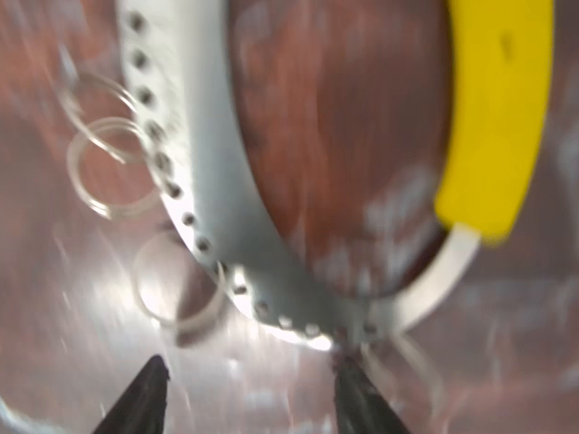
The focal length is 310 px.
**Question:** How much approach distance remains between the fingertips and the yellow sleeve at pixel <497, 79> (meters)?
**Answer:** 0.009 m

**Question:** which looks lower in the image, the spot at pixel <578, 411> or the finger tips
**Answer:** the spot at pixel <578, 411>

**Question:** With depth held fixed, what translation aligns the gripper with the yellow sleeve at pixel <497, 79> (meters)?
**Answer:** 0.056 m right, 0.077 m up

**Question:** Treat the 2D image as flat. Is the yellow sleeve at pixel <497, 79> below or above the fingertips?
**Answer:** above

